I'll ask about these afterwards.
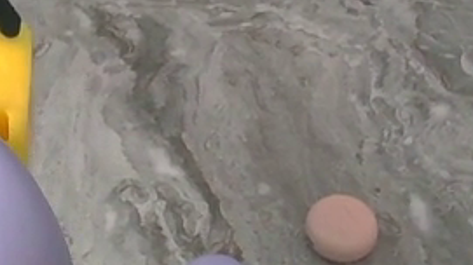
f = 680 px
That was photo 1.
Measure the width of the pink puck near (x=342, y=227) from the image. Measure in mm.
~49 millimetres
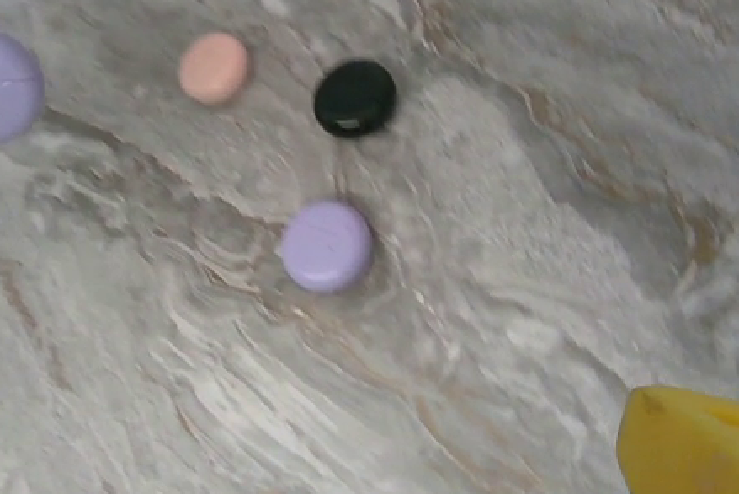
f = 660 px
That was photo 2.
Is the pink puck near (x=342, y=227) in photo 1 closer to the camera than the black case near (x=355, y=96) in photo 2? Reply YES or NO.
NO
